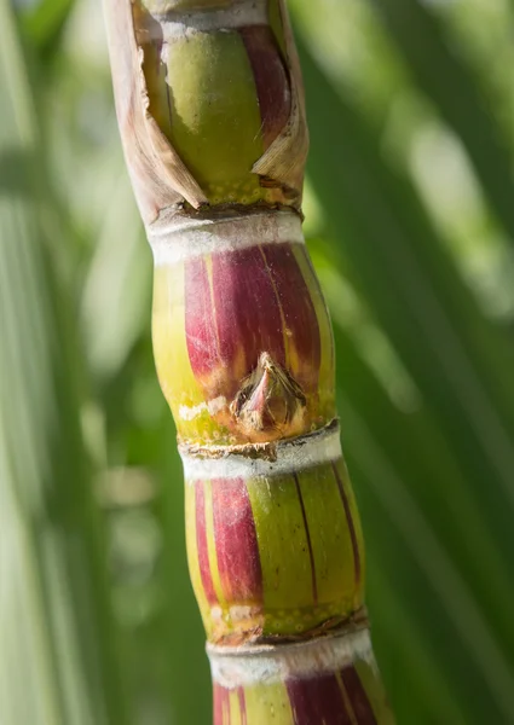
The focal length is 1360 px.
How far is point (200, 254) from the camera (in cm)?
26.3
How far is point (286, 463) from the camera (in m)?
0.266
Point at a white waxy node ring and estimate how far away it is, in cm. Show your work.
Position in the image: (264, 467)
Opposite edges: (184, 473), (340, 446)
Apparent size = √((340 − 184)² + (473 − 446)²) = 158 px
Physical size ≈ 3.1 cm
Depth = focal length × physical size ÷ apparent size = 1360 × 3.1 ÷ 158 = 26.7 cm
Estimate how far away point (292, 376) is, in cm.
26.2
